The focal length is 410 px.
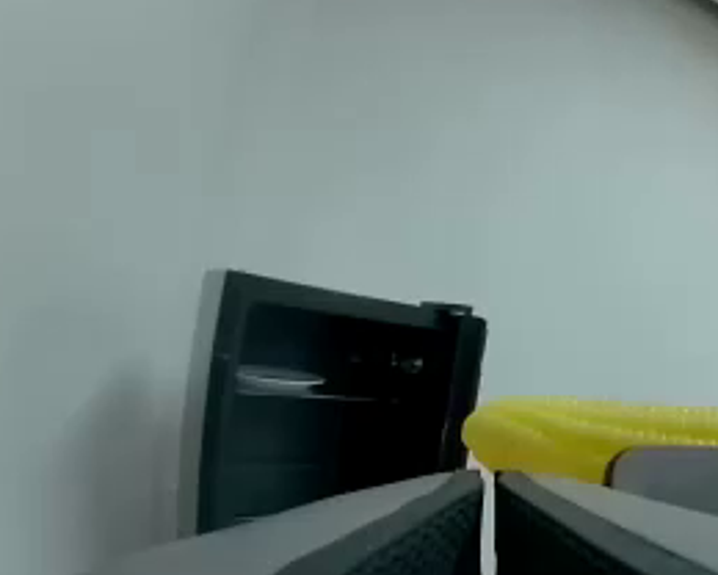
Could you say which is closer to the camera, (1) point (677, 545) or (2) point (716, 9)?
(1) point (677, 545)

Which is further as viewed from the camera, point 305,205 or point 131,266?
point 305,205

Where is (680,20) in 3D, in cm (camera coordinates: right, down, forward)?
(137.3, -123.6, 128.5)

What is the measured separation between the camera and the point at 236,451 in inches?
34.28

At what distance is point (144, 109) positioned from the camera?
2.904 feet

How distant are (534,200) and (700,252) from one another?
2.485ft

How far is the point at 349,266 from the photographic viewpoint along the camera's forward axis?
4.259 feet

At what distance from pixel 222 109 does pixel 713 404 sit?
2.116 m

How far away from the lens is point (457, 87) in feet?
4.289

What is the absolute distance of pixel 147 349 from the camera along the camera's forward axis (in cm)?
112.1

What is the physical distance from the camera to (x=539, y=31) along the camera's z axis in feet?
4.275

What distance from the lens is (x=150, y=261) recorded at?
107.9cm

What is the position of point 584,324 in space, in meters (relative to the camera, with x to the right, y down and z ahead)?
(0.756, 0.139, 1.276)

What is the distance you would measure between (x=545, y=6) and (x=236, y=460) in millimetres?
1786

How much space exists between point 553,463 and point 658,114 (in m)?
1.761

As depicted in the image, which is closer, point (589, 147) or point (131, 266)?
point (131, 266)

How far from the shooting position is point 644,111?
4.208 feet
